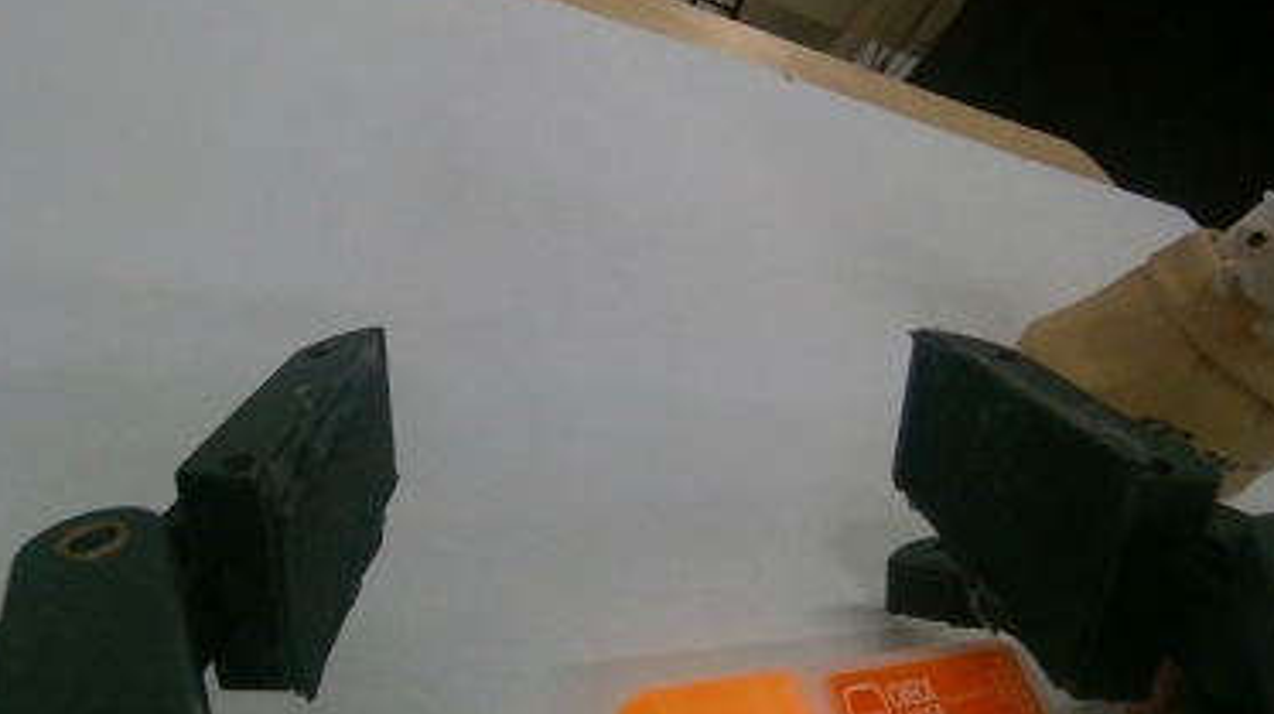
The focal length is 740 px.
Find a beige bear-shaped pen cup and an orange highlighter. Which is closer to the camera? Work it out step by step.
Beige bear-shaped pen cup: at (1169, 343), depth ≈ 23.5 cm
Orange highlighter: at (930, 712), depth ≈ 15.6 cm
Comparison: 15.6 < 23.5
Closer to the camera: orange highlighter
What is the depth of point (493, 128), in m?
0.252
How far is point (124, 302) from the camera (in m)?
0.156
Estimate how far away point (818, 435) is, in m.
0.224
